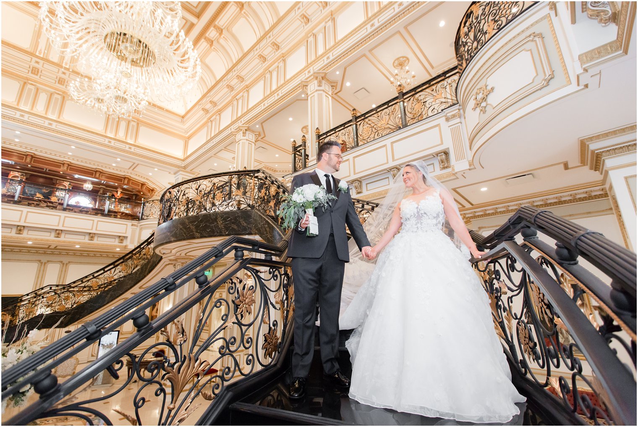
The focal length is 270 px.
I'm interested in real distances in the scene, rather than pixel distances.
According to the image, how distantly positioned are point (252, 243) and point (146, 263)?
746cm

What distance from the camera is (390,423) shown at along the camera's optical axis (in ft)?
4.54

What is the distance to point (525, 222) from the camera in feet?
5.32

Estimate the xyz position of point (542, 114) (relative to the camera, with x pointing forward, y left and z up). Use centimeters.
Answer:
(316, -261, 116)

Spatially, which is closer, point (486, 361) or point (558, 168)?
point (486, 361)

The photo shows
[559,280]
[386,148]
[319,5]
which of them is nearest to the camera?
[559,280]

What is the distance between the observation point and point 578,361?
109 cm

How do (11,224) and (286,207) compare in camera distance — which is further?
(11,224)

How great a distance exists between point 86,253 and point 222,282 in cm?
1458

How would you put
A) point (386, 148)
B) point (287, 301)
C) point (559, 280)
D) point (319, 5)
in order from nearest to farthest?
point (559, 280) < point (287, 301) < point (386, 148) < point (319, 5)

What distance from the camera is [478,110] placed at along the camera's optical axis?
402 centimetres

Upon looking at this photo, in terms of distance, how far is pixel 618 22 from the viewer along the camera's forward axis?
2395mm

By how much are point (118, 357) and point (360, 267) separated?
2863 mm

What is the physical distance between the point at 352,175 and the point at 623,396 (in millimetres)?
5862

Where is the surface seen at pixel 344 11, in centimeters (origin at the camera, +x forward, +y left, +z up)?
(845, -79, 630)

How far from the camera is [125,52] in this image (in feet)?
21.1

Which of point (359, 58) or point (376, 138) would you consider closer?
point (376, 138)

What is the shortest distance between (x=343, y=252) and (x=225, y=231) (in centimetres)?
406

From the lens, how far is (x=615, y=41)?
8.01 feet

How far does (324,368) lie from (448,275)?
1092mm

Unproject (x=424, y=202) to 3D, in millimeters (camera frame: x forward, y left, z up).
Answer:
(2354, -918, 97)

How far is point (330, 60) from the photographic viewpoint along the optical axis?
830 centimetres

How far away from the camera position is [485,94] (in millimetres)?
3836
